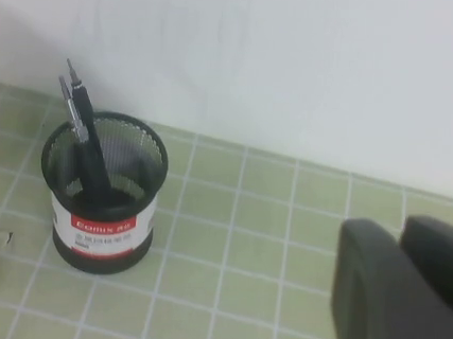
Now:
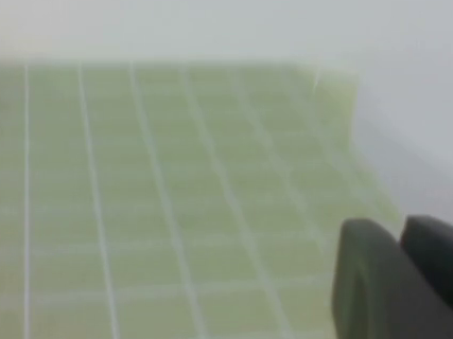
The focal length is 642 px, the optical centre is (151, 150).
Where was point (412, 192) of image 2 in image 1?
out of view
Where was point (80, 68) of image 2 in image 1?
[349, 176]
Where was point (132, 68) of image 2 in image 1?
[403, 190]
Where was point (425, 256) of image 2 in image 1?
on the gripper
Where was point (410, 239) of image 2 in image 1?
on the gripper
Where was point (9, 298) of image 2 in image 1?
out of view
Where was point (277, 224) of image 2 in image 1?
out of view
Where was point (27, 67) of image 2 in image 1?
[296, 160]
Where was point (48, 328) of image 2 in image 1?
out of view
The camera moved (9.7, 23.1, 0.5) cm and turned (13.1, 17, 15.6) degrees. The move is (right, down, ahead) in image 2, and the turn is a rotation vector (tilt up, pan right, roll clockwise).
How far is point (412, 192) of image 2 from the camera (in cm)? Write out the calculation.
Match in image 1: out of view, so can't triangulate
Depth by eye ≈ 75.7 cm
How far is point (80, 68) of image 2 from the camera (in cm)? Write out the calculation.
Match in image 1: (349, 176)
Lens distortion: small
Corrected for the turn = (349, 176) rotated by (-13.1, -17, -15.6) degrees = (176, 293)
Disparity in y = 293 - 68 = 225 px
Pixels from centre = 293 - 150 = 143 px
Depth = (focal length × move down - pixels from centre × move ahead) / disparity = (642 × 23.1 - 143 × 0.5) / 225 = (14830.2 - 71.5) / 225 = 14758.7 / 225 = 65.6 cm
